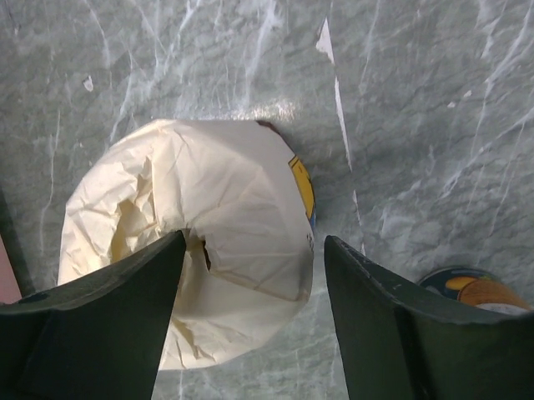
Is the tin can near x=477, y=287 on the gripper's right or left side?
Right.

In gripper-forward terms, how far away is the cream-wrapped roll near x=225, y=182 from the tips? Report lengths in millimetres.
5 millimetres.

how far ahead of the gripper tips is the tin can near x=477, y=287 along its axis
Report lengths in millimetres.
6 millimetres.

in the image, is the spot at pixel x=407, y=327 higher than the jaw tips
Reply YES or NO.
NO.

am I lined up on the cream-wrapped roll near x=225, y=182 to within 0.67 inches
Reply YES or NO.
NO.

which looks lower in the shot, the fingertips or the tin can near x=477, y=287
The tin can near x=477, y=287.

